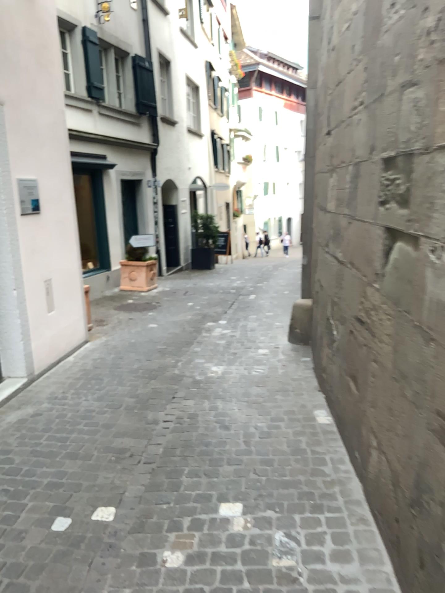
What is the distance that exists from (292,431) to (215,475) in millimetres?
691

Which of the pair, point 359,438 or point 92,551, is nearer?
point 92,551

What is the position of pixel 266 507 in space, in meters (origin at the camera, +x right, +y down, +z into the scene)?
(0.22, 1.08, 2.47)

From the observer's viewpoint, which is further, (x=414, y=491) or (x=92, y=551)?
(x=92, y=551)

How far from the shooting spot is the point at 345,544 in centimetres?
215

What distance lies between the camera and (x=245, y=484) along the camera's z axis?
2.71 meters

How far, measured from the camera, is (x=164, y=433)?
3332 millimetres

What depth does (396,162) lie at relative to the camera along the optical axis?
2.18 metres

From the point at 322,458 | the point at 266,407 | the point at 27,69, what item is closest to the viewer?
the point at 322,458

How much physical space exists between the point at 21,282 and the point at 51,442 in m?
1.46

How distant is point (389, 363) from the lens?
7.17ft

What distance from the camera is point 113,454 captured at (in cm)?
308

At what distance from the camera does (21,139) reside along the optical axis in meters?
4.07

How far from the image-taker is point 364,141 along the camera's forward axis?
8.19 feet

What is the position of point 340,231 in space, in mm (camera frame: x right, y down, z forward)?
(756, -370, 3162)

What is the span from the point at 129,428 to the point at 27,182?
2243 mm

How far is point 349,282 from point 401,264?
3.60 ft

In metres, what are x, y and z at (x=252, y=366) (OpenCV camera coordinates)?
(0.29, 0.72, 4.72)

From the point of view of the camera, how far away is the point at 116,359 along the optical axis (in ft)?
16.4

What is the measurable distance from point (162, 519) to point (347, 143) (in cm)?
229

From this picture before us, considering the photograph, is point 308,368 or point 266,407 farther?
point 308,368

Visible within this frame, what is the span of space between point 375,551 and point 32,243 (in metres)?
3.50

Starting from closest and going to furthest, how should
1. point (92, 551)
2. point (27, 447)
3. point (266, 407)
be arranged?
point (92, 551), point (27, 447), point (266, 407)
